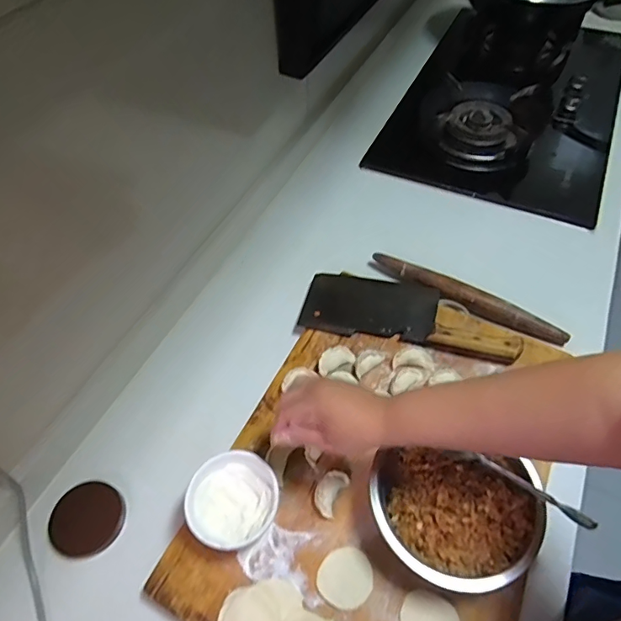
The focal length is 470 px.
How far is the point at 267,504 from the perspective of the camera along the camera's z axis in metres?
0.512

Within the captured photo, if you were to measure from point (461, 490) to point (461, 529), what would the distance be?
37 millimetres

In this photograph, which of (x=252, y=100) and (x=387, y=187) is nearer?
(x=252, y=100)

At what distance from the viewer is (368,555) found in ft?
1.687

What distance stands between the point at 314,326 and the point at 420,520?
30.4cm

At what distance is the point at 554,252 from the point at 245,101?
652 mm

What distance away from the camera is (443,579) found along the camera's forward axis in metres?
0.444

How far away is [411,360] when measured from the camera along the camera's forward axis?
641 mm

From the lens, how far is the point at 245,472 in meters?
0.541

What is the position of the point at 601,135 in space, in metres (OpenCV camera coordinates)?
(0.765, -0.462, 1.241)

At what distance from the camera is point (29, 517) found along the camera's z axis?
546 millimetres

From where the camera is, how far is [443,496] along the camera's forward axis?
47.9 centimetres

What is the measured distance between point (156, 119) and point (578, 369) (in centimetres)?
81.2

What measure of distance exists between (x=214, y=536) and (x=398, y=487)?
0.202 m

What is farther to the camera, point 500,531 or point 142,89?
point 142,89

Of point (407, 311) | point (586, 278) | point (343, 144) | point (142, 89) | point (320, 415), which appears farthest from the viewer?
point (343, 144)

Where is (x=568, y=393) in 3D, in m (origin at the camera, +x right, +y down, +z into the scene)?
(0.192, 0.062, 0.351)

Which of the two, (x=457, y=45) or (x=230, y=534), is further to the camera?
(x=457, y=45)

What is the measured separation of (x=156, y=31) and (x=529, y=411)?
77.0 cm

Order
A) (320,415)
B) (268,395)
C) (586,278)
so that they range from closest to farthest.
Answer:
1. (320,415)
2. (268,395)
3. (586,278)

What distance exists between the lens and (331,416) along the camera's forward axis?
0.445 metres

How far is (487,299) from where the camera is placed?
710 millimetres

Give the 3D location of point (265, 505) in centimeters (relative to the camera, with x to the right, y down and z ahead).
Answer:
(-4.9, 21.2, 51.2)
